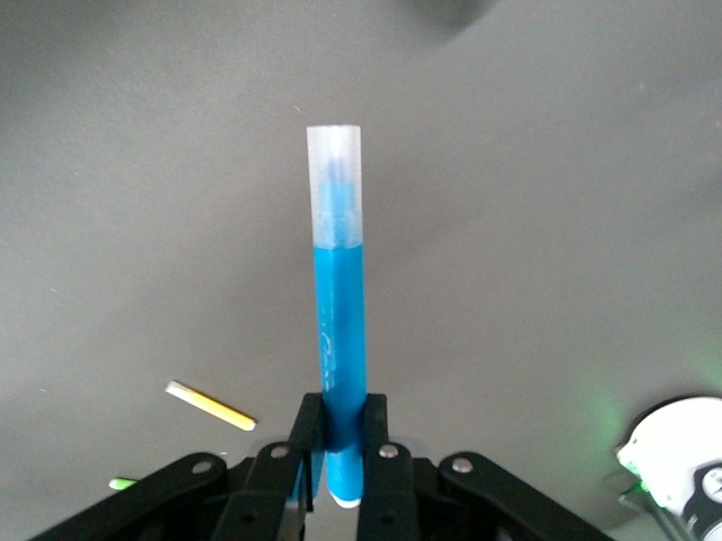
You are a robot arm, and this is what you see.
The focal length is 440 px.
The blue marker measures 1.5 cm across.
